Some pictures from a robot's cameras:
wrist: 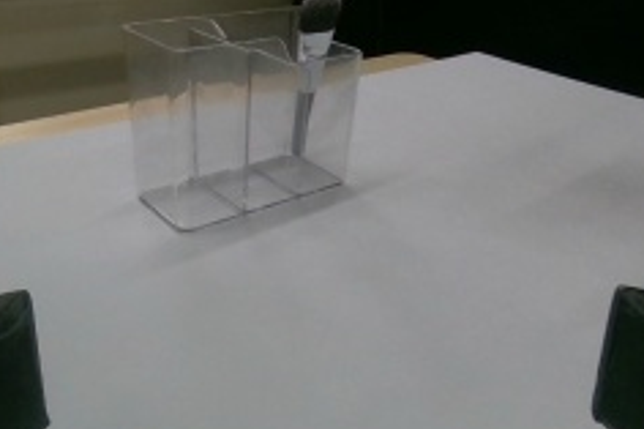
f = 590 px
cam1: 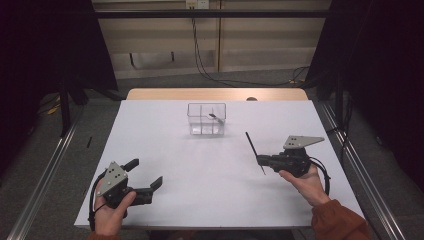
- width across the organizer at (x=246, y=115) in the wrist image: 0.135 m
